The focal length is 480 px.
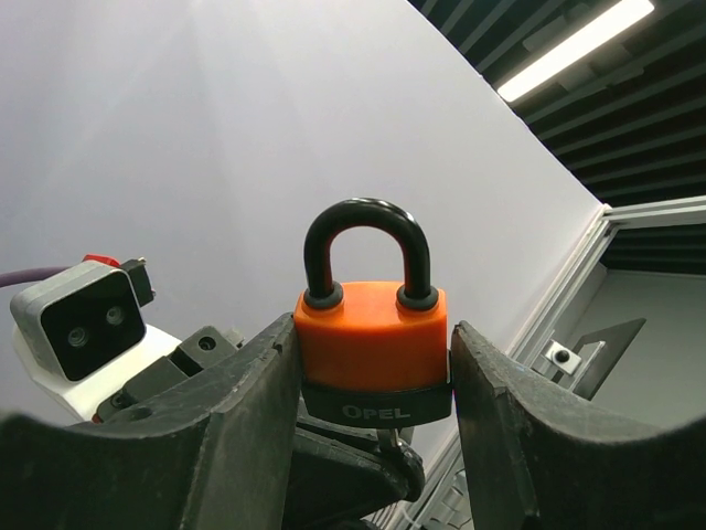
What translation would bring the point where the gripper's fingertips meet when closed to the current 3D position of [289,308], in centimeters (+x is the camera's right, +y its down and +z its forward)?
(-11.1, 5.3, 65.0)

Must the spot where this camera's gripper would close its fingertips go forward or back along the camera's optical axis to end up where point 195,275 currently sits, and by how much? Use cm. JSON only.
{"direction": "forward", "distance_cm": 62.8}

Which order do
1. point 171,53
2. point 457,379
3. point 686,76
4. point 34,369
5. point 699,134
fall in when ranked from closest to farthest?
point 457,379 → point 34,369 → point 171,53 → point 686,76 → point 699,134

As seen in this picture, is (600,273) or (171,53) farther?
(600,273)

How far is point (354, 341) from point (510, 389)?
1.85 inches

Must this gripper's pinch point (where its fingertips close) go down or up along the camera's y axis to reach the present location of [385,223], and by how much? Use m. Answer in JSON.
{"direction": "up", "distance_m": 0.029}

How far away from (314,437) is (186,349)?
7.8 centimetres

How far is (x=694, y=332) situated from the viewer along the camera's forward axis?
9.236 ft

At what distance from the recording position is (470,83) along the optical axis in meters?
0.822

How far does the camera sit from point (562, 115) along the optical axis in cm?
286.0

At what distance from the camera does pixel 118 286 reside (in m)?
0.223

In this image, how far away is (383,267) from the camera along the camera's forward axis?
817mm

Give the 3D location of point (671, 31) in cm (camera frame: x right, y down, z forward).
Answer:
(135.4, -99.4, 193.1)

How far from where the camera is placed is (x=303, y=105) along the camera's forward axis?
776mm

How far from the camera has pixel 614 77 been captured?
7.479 feet

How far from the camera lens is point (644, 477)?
0.135 feet

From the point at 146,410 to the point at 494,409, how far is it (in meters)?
0.059

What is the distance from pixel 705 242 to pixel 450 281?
2955mm

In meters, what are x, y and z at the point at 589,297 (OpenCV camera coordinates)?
(1.956, 0.269, 3.808)

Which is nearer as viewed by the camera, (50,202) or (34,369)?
(34,369)

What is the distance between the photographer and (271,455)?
0.099m

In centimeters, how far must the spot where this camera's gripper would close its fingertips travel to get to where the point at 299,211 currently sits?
65.3

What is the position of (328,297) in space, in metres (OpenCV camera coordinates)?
(-0.006, 0.009, 0.129)

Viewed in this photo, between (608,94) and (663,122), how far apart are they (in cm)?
32.3

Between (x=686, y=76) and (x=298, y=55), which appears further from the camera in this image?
(x=686, y=76)

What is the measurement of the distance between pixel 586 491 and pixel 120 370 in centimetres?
21.8

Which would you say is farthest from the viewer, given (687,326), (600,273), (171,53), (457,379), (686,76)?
(600,273)
